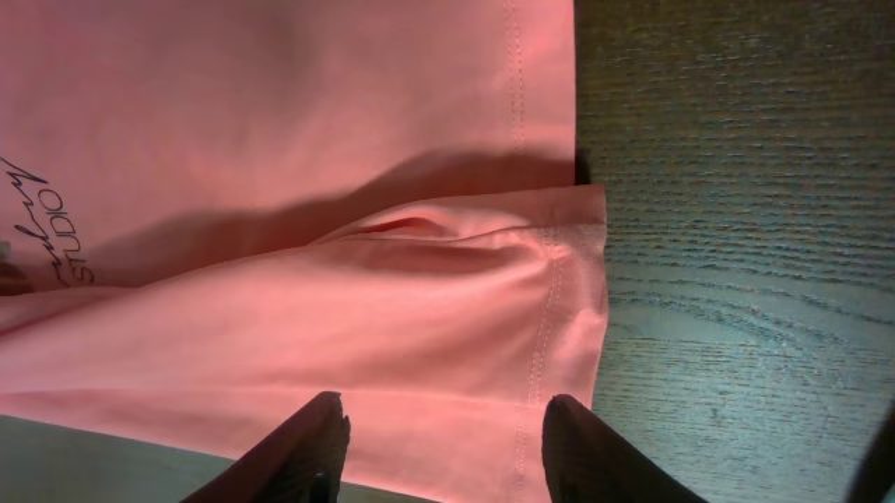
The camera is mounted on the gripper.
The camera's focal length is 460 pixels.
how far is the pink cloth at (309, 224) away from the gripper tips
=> It measures 9.7cm.
